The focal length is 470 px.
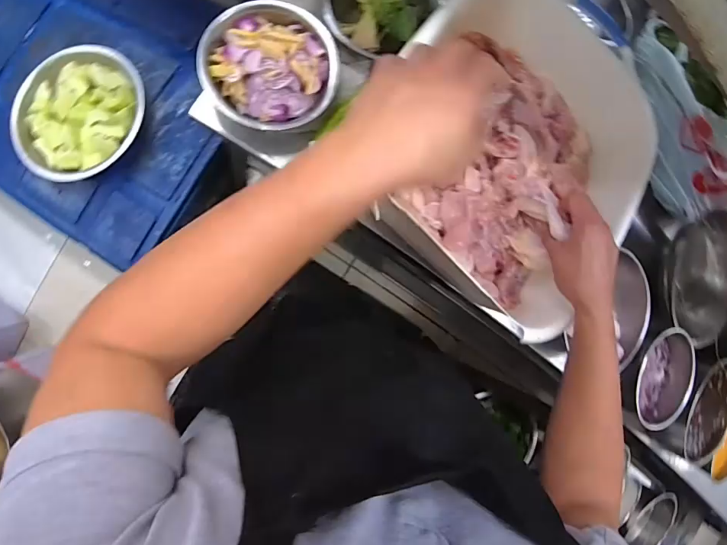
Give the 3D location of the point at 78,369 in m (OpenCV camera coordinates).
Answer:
(-0.168, 0.061, 0.240)

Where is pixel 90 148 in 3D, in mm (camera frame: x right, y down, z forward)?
(-501, -236, 747)

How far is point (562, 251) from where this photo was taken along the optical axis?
19.06 inches

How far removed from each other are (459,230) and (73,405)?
18.22 inches

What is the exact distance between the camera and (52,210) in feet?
2.60

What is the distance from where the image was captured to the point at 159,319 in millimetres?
272

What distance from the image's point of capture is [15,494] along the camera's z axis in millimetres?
166

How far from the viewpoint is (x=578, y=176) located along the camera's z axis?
24.80 inches

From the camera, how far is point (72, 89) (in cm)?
73.3

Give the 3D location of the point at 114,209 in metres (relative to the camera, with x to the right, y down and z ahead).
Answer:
(-0.482, -0.124, 0.818)

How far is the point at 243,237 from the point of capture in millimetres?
273

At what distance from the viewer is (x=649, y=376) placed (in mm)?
724

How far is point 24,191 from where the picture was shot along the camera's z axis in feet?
2.63
